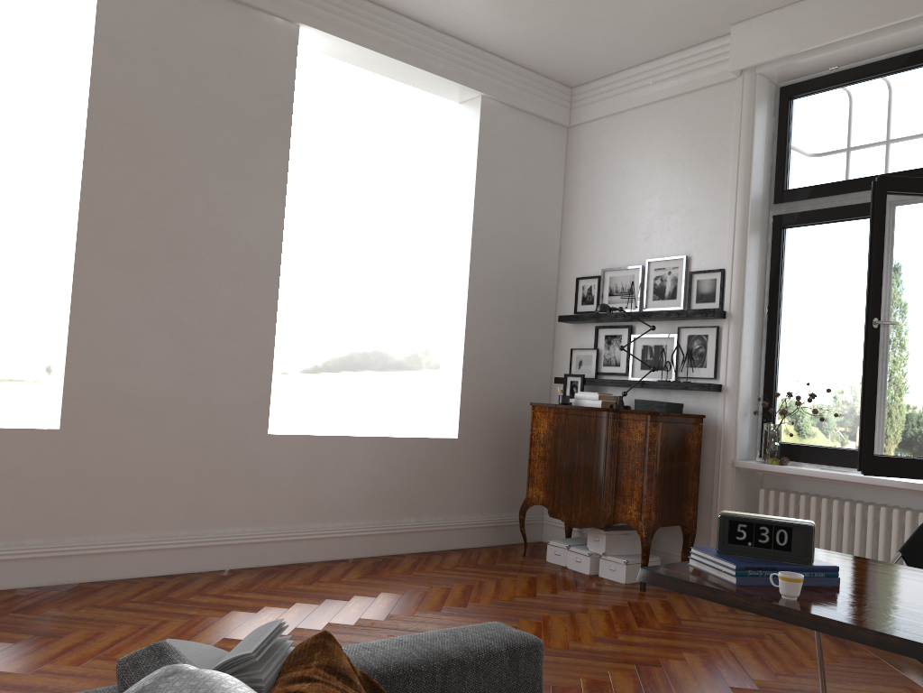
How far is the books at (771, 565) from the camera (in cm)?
243.0
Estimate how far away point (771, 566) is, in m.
2.42
